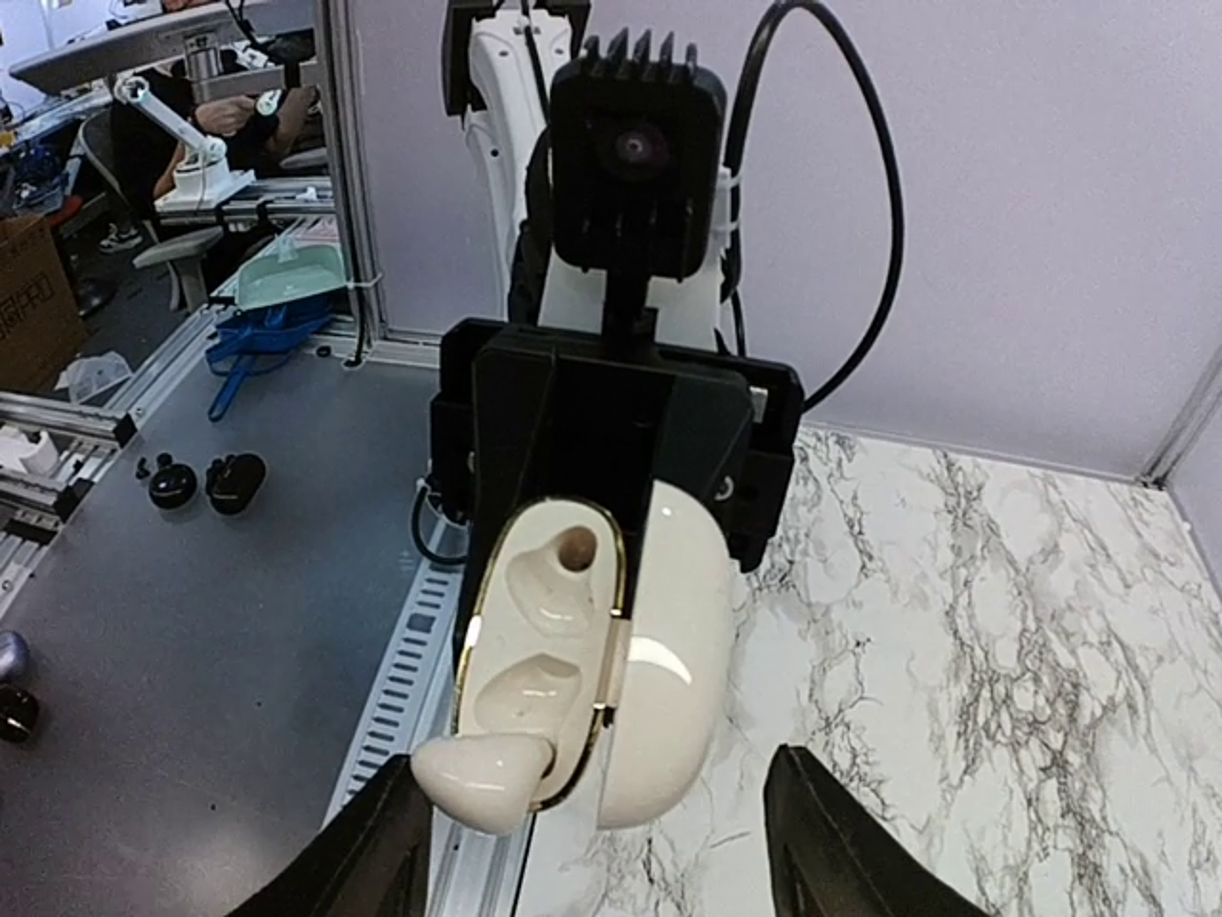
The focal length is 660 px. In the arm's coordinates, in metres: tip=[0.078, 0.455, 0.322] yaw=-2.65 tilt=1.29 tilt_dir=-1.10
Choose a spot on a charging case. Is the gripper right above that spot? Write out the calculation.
Charging case: at (579, 667)
Where the gripper would land: (602, 788)
Error right in the image ~ -0.004 m
Error up in the image ~ 0.016 m
Image right, in the arm's axes = (cos(yaw), sin(yaw)) = (cos(-2.65), sin(-2.65)) = (-0.882, -0.472)
Image up, in the arm's axes = (-sin(yaw), cos(yaw)) = (0.472, -0.882)
Move = error right * image right + error up * image up = -0.004 * (-0.882, -0.472) + 0.016 * (0.472, -0.882) = (0.011, -0.012) m
Target = tip + move = (0.078, 0.455) + (0.011, -0.012) = (0.089, 0.443) m
Distance to move = sqrt(0.011**2 + (-0.012)**2) = 0.016 m
Lined up (within 0.02 m)? 0.016 < 0.02, so yes
